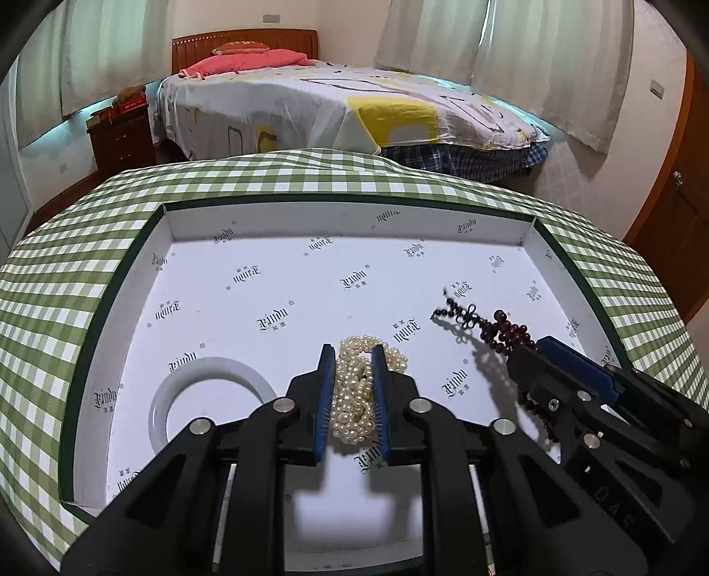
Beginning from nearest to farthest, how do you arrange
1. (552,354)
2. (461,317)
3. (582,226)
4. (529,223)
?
1. (552,354)
2. (461,317)
3. (529,223)
4. (582,226)

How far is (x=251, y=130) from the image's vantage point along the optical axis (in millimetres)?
517

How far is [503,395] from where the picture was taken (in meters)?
0.132

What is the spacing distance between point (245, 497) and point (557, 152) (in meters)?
1.766

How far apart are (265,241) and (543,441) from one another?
9.11 inches

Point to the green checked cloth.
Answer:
(67, 288)

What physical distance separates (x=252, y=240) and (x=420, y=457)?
0.593 ft

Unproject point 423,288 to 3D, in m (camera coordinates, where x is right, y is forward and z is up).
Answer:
(0.047, 0.182, -0.001)

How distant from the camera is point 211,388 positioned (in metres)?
0.117

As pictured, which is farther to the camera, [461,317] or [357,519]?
[461,317]

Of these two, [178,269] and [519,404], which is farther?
[178,269]

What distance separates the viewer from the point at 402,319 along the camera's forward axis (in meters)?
0.163

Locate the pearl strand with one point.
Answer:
(355, 399)

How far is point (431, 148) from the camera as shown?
0.480 metres

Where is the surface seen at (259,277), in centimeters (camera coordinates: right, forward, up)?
(-6.1, 17.1, 0.6)

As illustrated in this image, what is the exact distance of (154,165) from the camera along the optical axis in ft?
4.567

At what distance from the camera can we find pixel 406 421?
7.4cm

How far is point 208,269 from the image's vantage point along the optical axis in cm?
17.1

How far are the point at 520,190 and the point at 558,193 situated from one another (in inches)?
9.78
